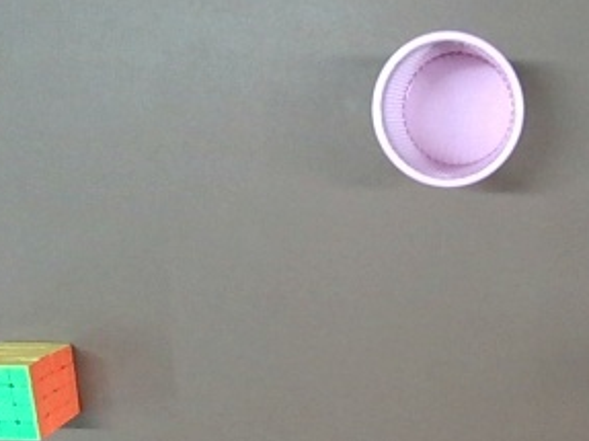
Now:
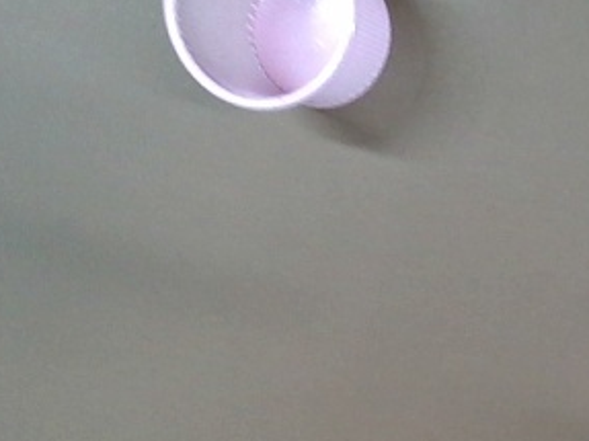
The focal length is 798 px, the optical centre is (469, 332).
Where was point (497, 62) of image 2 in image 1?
out of view
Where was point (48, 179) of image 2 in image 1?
[256, 272]
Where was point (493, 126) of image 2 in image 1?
out of view
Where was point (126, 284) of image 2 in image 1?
[333, 341]
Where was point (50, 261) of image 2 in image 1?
[268, 337]
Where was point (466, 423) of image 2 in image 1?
out of view
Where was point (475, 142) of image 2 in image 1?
out of view
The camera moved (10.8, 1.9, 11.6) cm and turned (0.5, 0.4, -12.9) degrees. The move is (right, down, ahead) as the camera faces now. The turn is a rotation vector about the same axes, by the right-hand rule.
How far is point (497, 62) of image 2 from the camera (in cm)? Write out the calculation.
Same point in image 1: out of view, so can't triangulate
Estimated depth ~ 44.3 cm
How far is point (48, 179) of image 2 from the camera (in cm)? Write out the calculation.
Same point in image 1: (256, 272)
Lens distortion: small
Corrected for the turn = (256, 272) rotated by (-0.5, -0.4, 12.9) degrees = (268, 232)
Parallax in x = 268 - 48 = 220 px
Pixels from centre = 268 - 469 = -201 px
Depth = (focal length * move right - pixels from centre * move ahead) / parallax = (798 * 10.8 - (-201) * 11.6) / 220 = (8618.4 - (-2331.6)) / 220 = 10950 / 220 = 49.8 cm
